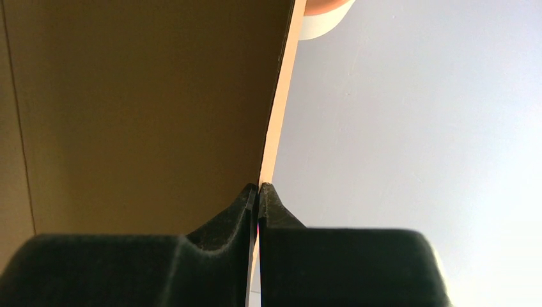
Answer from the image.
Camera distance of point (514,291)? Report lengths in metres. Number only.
0.699
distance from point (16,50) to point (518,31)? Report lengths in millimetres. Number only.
752
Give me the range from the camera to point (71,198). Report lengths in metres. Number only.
0.202
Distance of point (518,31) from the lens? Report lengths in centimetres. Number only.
52.9
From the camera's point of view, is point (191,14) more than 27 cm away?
No
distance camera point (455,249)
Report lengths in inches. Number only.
26.6
